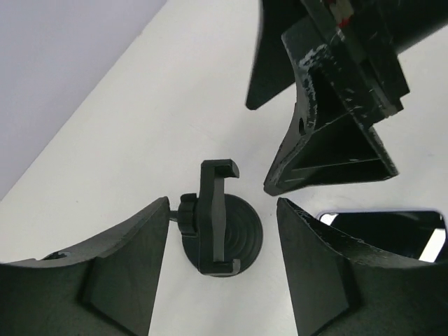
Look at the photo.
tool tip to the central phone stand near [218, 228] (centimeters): 4.7
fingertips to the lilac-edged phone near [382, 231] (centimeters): 28.1
